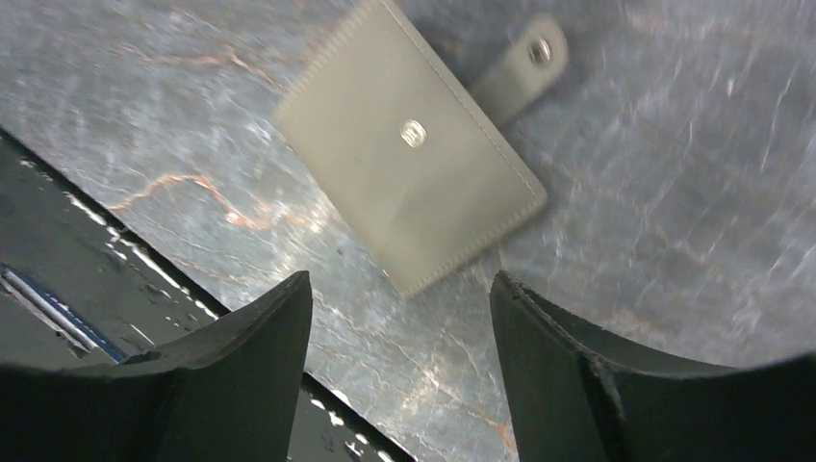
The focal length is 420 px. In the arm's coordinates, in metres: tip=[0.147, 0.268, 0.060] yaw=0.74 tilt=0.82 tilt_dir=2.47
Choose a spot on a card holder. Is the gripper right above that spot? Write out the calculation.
Card holder: at (432, 188)
Where the gripper would land: (415, 265)
Error right in the image ≈ 0.009 m
Error up in the image ≈ 0.032 m
Image right, in the arm's axes = (cos(yaw), sin(yaw)) = (cos(0.74), sin(0.74)) = (0.738, 0.674)
Image up, in the arm's axes = (-sin(yaw), cos(yaw)) = (-0.674, 0.738)
Move = error right × image right + error up × image up = 0.009 × (0.738, 0.674) + 0.032 × (-0.674, 0.738) = (-0.015, 0.030) m
Target = tip + move = (0.147, 0.268) + (-0.015, 0.030) = (0.132, 0.298) m
Distance to move = √((-0.015)² + 0.030²) = 0.034 m
Lined up (within 0.02 m)? 0.034 ≥ 0.02, so no
